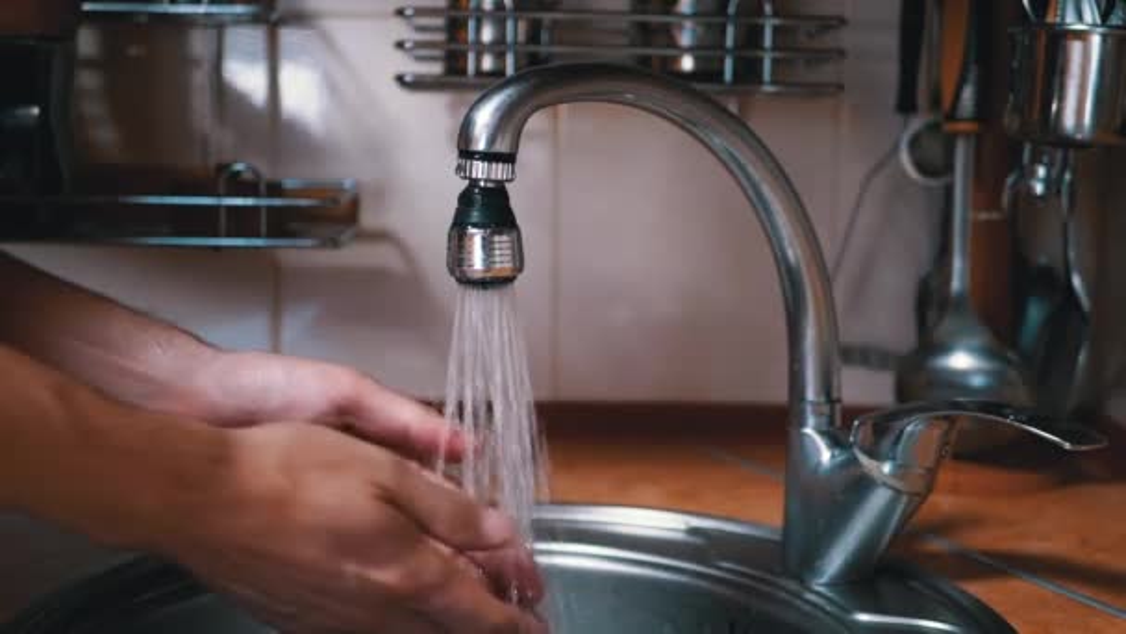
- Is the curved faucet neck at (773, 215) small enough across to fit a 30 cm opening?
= Yes.
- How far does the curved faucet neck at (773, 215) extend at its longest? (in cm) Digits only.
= 31.3
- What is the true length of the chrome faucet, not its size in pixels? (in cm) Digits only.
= 32.4
